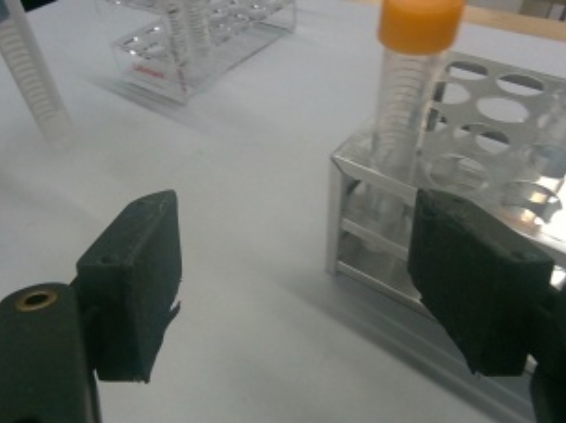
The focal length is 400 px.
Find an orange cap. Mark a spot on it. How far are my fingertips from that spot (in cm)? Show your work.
Where the fingertips would meet: at (298, 253), depth ≈ 11.2 cm
Orange cap: at (418, 23), depth ≈ 10.1 cm
Forward = object depth - fingertip depth = 10.1 - 11.2 = -1.1 cm
Right of the fingertips ≈ 2.9 cm
Down from the fingertips ≈ -5.9 cm
Distance = sqrt(forward^2 + right^2 + down^2) = sqrt((-1.1)^2 + 2.9^2 + (-5.9)^2) = 6.7 cm
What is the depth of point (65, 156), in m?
0.279
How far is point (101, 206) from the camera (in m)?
0.243
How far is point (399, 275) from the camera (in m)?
0.183
